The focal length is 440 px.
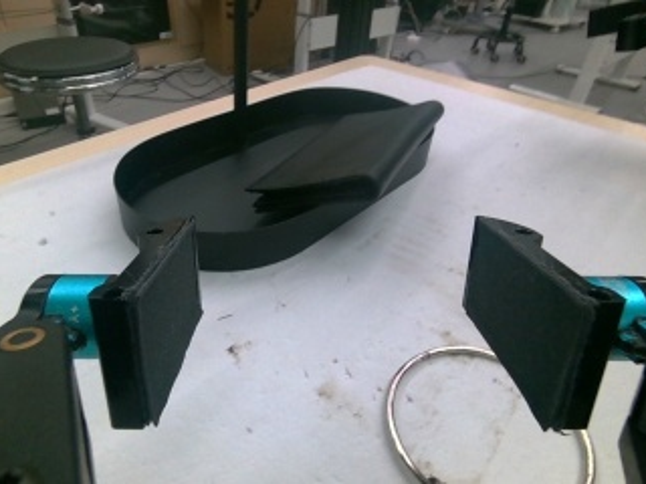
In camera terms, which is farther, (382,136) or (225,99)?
(225,99)

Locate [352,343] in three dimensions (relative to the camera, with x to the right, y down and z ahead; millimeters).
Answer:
(15, 52, 226)

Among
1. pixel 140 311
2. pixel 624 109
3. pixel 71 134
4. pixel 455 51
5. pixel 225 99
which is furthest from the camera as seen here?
pixel 455 51

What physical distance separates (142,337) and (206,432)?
0.125 meters

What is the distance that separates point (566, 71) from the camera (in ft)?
9.998

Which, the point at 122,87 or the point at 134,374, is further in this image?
the point at 122,87

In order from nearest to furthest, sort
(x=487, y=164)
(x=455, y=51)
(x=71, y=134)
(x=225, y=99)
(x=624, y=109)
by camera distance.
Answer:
(x=487, y=164) → (x=225, y=99) → (x=71, y=134) → (x=624, y=109) → (x=455, y=51)

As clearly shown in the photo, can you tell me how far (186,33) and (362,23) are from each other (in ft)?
5.414

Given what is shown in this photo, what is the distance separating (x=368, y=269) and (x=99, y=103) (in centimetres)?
216.6

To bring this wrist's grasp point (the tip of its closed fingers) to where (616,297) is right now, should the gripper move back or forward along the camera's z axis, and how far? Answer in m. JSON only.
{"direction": "back", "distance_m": 0.040}

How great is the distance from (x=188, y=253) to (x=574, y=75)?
11.566 ft

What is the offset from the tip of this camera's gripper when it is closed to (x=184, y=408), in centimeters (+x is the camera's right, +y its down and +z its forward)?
(-6.3, 6.7, 7.4)

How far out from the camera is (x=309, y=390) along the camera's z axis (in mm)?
202

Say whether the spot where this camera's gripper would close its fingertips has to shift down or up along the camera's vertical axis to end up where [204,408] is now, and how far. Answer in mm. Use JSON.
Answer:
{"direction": "down", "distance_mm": 67}

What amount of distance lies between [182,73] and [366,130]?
2.449 metres

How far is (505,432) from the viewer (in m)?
0.196

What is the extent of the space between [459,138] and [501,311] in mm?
392

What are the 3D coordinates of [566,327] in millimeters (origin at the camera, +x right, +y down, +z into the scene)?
(41, 14, 76)

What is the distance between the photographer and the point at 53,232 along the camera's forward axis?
0.275m

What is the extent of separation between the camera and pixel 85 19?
7.086 feet

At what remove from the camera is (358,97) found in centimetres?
45.6

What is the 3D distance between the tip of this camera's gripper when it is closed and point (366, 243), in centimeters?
18.7

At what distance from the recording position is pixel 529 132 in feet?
1.585

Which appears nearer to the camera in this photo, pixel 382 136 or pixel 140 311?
pixel 140 311

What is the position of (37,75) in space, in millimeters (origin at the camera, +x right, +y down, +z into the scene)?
(-606, -354, 879)

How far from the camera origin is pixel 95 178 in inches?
13.20

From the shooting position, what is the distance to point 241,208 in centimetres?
31.5
